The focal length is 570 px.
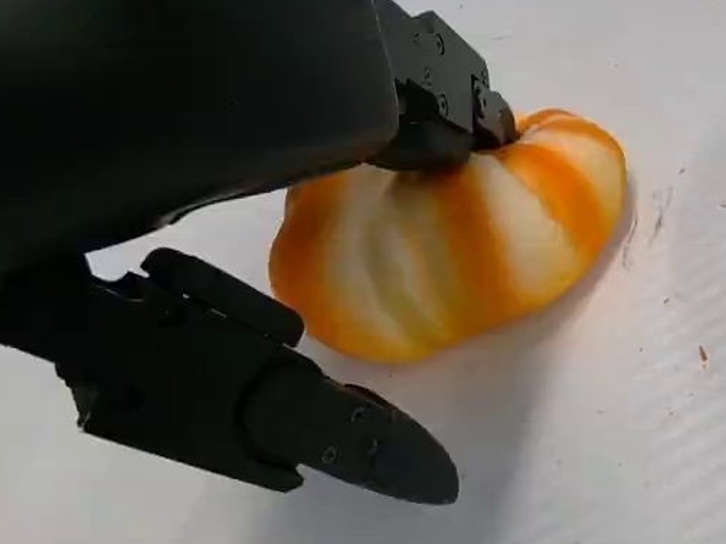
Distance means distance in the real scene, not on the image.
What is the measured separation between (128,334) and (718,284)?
0.139m

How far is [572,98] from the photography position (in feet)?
0.710

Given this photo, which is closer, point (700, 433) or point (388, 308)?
point (700, 433)

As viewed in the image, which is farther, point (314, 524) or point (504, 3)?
point (504, 3)

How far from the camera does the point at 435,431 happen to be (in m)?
0.157

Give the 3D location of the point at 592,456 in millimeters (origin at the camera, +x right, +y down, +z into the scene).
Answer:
(55, 45, 131)

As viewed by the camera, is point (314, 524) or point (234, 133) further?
point (314, 524)

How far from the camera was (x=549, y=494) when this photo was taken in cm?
13.1

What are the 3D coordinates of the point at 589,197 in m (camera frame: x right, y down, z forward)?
(0.064, -0.021, 0.156)

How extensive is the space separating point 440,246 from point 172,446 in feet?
0.281

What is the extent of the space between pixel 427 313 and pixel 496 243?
1.04 inches

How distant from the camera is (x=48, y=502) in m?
0.221

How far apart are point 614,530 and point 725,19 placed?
0.189m

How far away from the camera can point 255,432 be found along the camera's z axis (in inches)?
3.63

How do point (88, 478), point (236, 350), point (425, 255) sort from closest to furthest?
point (236, 350)
point (425, 255)
point (88, 478)

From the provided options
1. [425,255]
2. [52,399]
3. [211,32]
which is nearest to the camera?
[211,32]

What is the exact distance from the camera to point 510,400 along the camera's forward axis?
15.1cm

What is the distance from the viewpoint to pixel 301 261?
15.9cm

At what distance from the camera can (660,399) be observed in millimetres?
131

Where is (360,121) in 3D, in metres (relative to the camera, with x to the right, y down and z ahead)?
(0.000, -0.021, 0.080)

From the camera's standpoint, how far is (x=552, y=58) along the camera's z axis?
239 mm

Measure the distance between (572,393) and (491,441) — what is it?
0.081ft

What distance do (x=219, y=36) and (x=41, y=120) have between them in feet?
0.070
